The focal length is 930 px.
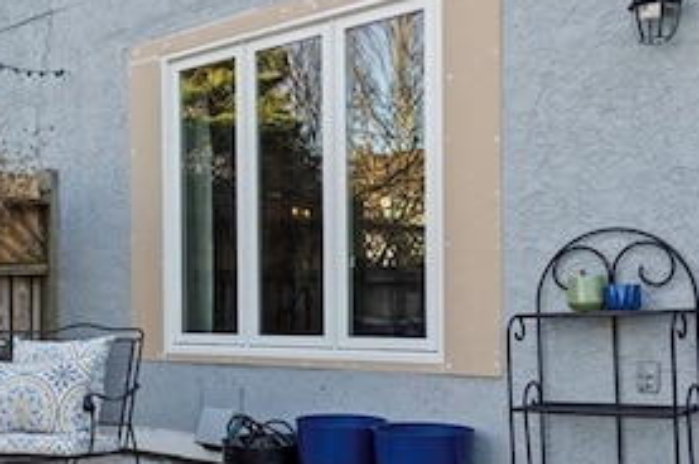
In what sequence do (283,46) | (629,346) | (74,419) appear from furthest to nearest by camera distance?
(283,46), (629,346), (74,419)

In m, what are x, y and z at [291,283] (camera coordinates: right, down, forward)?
(-0.33, 0.29, 5.18)

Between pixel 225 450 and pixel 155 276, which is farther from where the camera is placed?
pixel 155 276

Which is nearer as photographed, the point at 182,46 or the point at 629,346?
the point at 629,346

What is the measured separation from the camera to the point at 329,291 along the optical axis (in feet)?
16.4

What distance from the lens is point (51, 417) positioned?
138 inches

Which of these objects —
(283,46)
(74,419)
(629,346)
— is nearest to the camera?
(74,419)

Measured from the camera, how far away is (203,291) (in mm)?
5566

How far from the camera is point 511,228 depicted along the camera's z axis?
445 cm

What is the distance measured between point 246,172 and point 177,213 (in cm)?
58

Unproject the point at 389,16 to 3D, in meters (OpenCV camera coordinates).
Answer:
(0.18, -1.08, 4.88)

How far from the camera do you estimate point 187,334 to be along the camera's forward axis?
557 centimetres

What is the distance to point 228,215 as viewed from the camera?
5.48 m

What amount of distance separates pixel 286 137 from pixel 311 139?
19cm

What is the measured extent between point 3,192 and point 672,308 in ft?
13.0

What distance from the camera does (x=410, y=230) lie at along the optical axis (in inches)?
188

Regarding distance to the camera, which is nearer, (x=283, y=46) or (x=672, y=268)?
(x=672, y=268)

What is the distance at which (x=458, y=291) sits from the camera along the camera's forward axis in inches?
180

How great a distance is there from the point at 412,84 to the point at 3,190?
9.02 ft

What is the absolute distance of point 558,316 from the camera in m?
4.26

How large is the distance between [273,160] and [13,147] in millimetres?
2400

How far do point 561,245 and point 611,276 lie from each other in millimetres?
250

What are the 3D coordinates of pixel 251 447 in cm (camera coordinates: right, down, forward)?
(-49, 108, 458)
